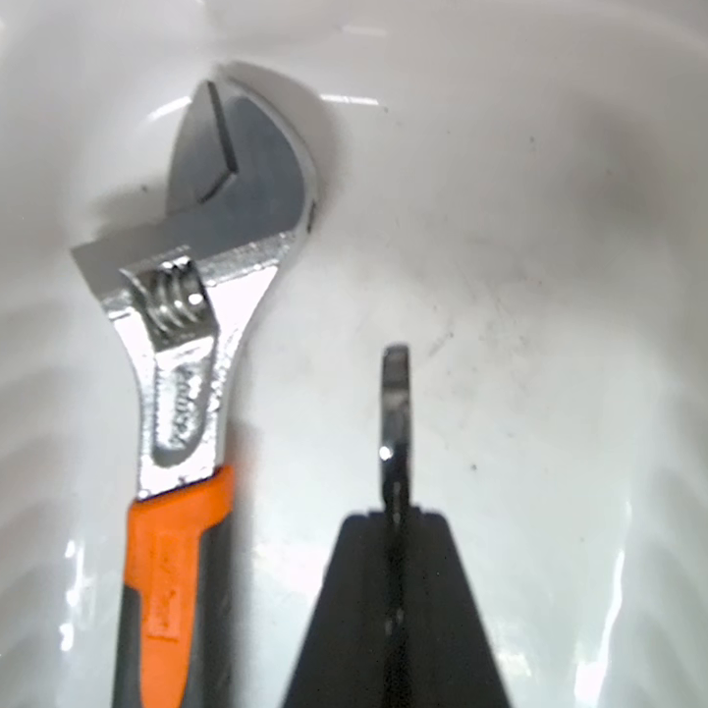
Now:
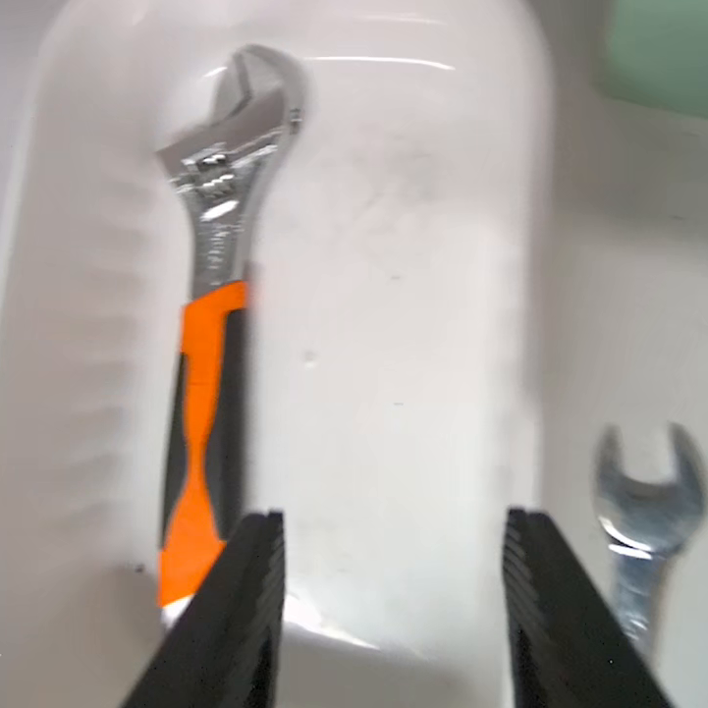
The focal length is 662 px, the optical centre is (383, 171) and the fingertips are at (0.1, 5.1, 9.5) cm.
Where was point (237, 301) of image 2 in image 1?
[217, 509]
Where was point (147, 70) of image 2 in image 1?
[46, 111]
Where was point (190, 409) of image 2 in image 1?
[146, 677]
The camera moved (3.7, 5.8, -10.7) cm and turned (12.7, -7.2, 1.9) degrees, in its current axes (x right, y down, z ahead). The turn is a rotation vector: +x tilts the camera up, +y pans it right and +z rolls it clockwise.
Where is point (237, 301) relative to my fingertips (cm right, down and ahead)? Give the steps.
Same point in image 1: (217, 509)
Lens distortion: small
Corrected for the turn = (217, 509) rotated by (-12.7, 7.2, -1.9) degrees = (300, 715)
Disparity in y = 715 - 301 = 414 px
Pixels from centre = 715 - 171 = 544 px
Depth = (focal length × move down - pixels from centre × move ahead) / disparity = (662 × 5.8 - 544 × (-10.7)) / 414 = (3839.6 - (-5820.8)) / 414 = 9660.4 / 414 = 23.3 cm
Right of the camera ≈ -5.1 cm
Down from the camera ≈ 4.3 cm
Offset = (right, down, depth) - fingertips = (-5.1, 4.3, 23.3) - (0.1, 5.1, 9.5) = (-5.2, -0.8, 13.8) cm
Would closing now pinch that exact spot? no
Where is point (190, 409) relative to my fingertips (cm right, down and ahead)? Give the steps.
Same point in image 1: (146, 677)
Lens distortion: small
Corrected for the turn = (146, 677) rotated by (-12.7, 7.2, -1.9) degrees = (216, 941)
Disparity in y = 941 - 409 = 532 px
Pixels from centre = 941 - 171 = 770 px
Depth = (focal length × move down - pixels from centre × move ahead) / disparity = (662 × 5.8 - 770 × (-10.7)) / 532 = (3839.6 - (-8239)) / 532 = 12078.6 / 532 = 22.7 cm
Right of the camera ≈ -6.6 cm
Down from the camera ≈ 7.7 cm
Offset = (right, down, depth) - fingertips = (-6.6, 7.7, 22.7) - (0.1, 5.1, 9.5) = (-6.7, 2.6, 13.2) cm
Would closing now pinch that exact spot? no
